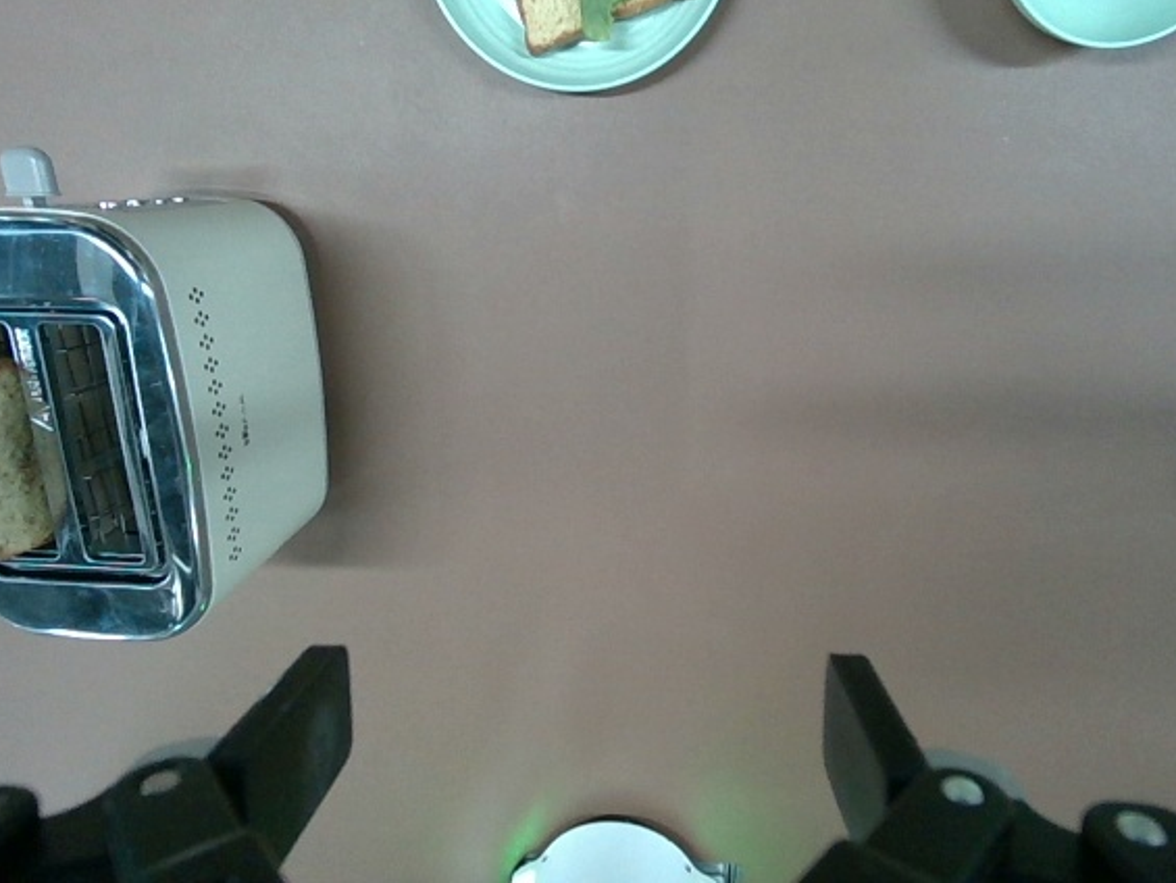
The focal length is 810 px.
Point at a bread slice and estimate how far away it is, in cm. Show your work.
Location: (11, 523)
Edges: (10, 361), (10, 554)
Apparent size = 554 - 361 = 193 px
Actual size ≈ 11.0 cm
Distance = focal length · actual size / apparent size = 810 · 11.0 / 193 = 46.2 cm
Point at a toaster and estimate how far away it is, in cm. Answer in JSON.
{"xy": [155, 319], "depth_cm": 41.9}
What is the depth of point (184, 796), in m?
0.104
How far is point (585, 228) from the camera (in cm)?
56.1
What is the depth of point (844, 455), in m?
0.590
